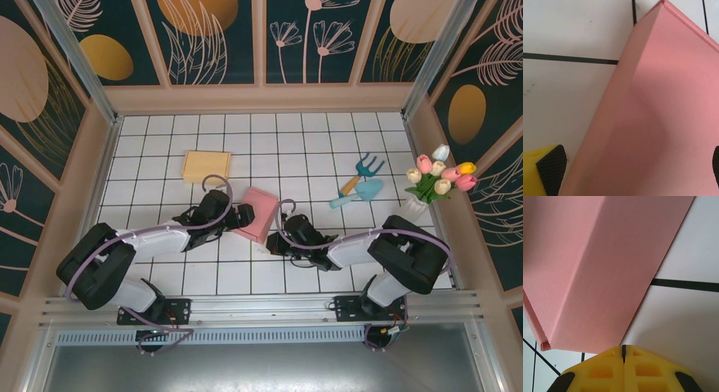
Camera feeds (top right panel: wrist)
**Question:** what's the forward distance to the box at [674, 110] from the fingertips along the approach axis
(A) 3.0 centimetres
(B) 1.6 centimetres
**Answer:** A

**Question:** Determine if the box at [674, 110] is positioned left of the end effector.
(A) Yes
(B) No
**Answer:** B

